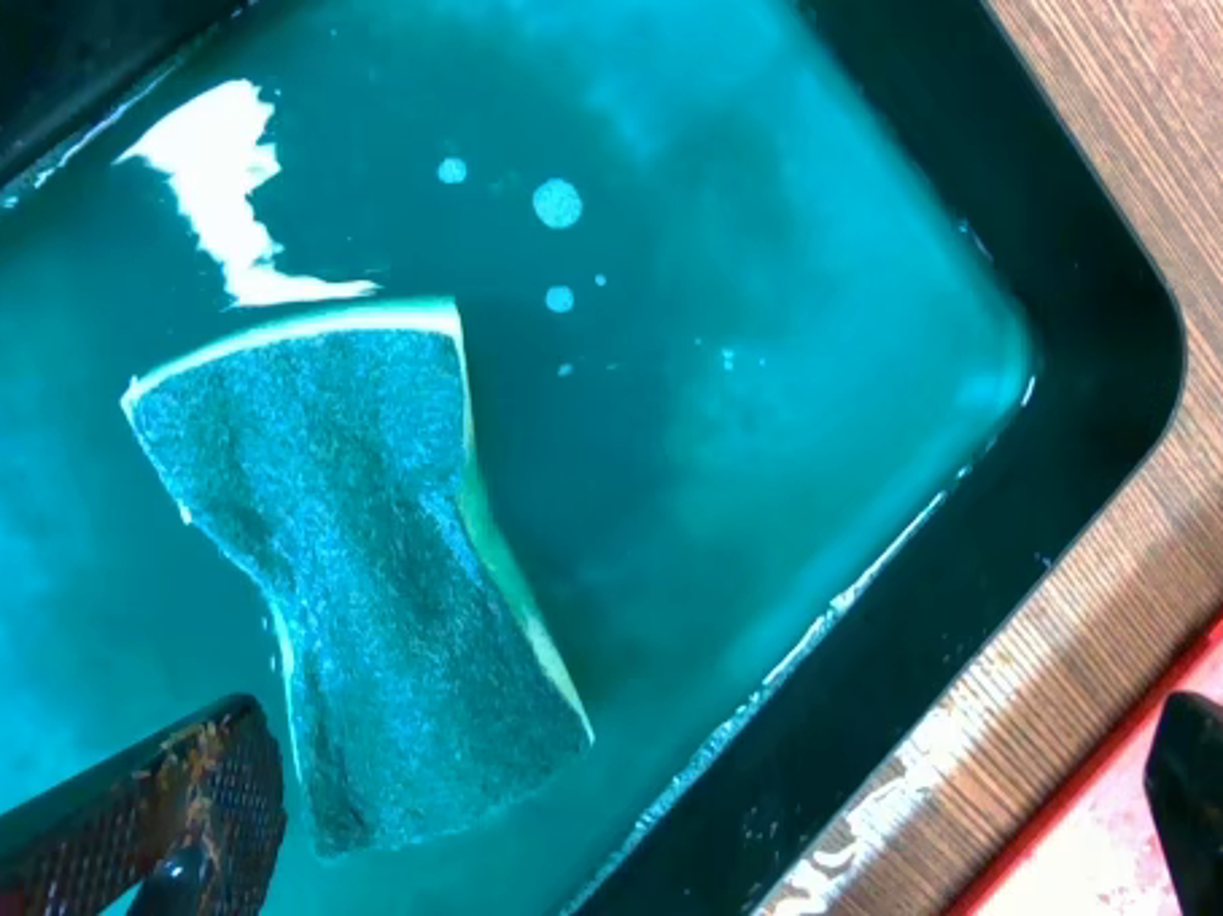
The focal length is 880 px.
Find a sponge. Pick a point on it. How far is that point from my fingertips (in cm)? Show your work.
Where the fingertips would meet: pixel (707, 743), depth ≈ 9.5 cm
Sponge: pixel (303, 427), depth ≈ 14.0 cm
Forward = object depth - fingertip depth = 14.0 - 9.5 = 4.5 cm
Right of the fingertips ≈ -6.5 cm
Down from the fingertips ≈ -3.5 cm
Total distance = √(forward² + right² + down²) = √(4.5² + (-6.5)² + (-3.5)²) = 8.6 cm
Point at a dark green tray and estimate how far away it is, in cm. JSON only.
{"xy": [22, 66], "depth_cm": 13.0}
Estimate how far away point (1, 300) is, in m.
0.147
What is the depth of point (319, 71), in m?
0.160
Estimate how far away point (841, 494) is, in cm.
20.5
